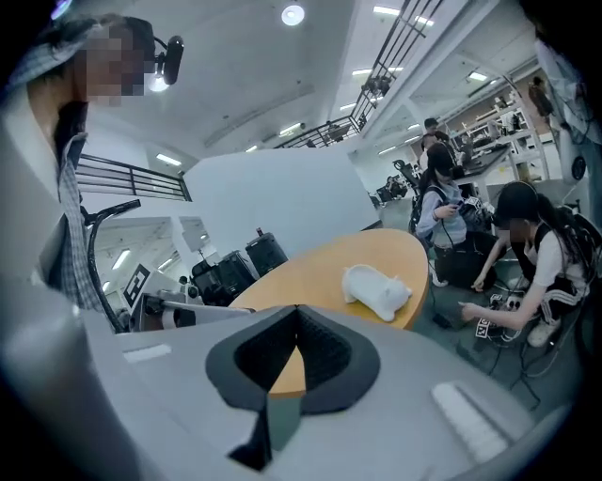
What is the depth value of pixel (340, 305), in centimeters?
29.6 cm.

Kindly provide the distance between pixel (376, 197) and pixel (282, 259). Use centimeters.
434.0 cm.

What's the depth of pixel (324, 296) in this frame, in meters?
0.369 m.

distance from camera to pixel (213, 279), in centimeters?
197.4 cm.

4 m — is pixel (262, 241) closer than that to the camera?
Yes.

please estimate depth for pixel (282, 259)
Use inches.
83.5 in.

